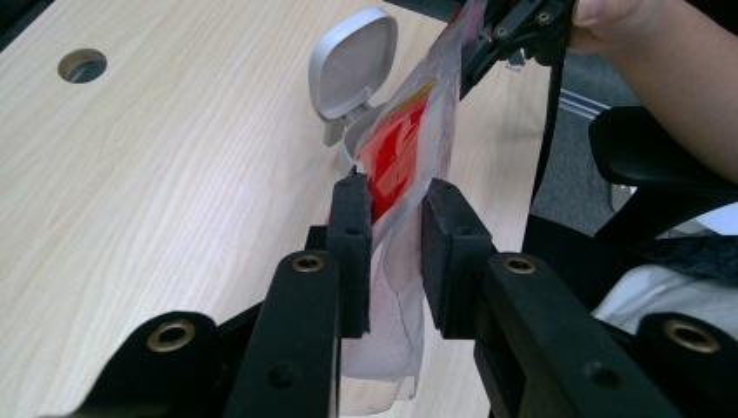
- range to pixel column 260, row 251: 0.357 metres
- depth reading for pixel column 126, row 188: 0.367 metres
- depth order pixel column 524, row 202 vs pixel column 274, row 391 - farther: pixel column 524, row 202
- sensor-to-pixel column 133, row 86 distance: 0.414 metres
